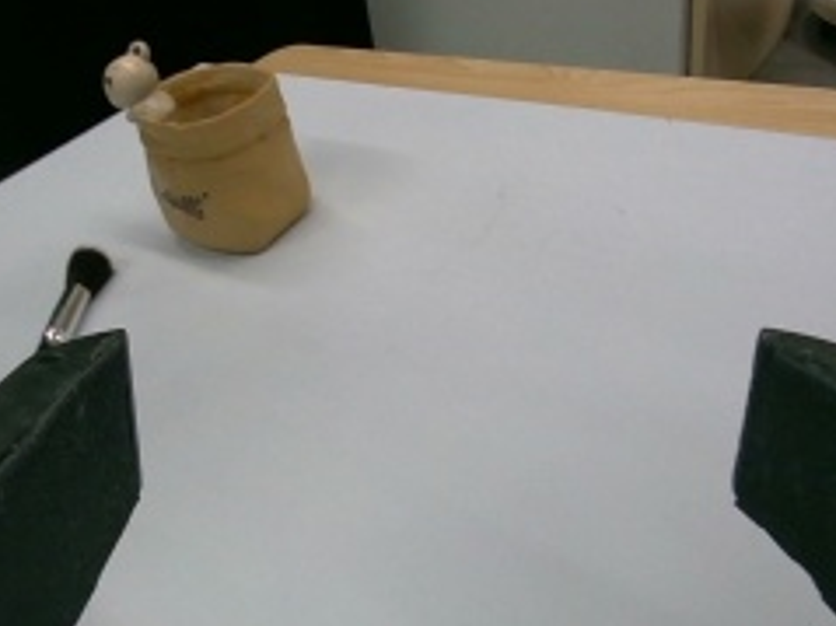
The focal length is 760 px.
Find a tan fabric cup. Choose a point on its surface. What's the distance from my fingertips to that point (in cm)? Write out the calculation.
Where the fingertips would meet: pixel (429, 379), depth ~ 11.2 cm
Tan fabric cup: pixel (229, 176), depth ~ 36.9 cm
Forward = object depth - fingertip depth = 36.9 - 11.2 = 25.7 cm
Right of the fingertips ~ -7.6 cm
Down from the fingertips ~ -8.0 cm
Distance = sqrt(forward**2 + right**2 + down**2) = sqrt(25.7**2 + (-7.6)**2 + (-8.0)**2) = 28.0 cm
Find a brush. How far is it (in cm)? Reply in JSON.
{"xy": [89, 267], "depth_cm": 40.1}
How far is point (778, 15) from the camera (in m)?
1.715
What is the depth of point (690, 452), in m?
0.248
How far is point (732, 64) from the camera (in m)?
1.555
